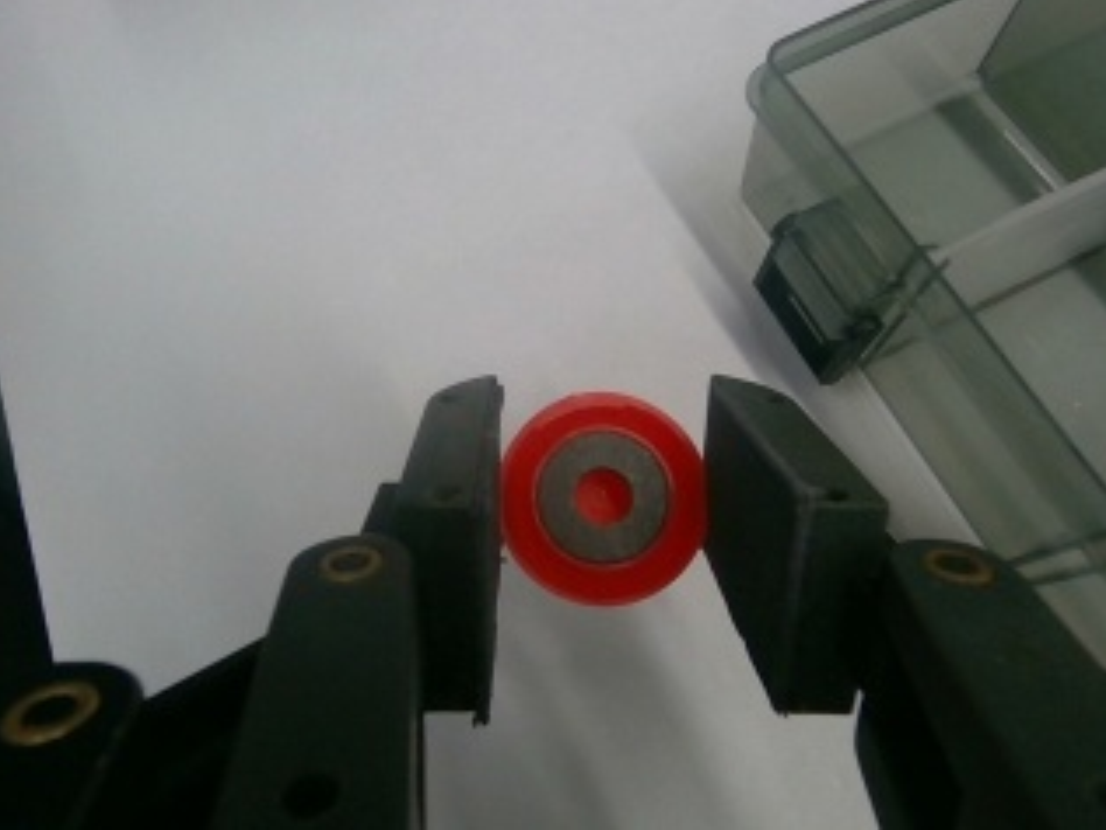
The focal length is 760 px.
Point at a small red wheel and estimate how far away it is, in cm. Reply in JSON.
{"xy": [603, 471], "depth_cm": 9.0}
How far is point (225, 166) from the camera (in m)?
0.19
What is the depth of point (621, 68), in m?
0.19
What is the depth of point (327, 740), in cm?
4.9
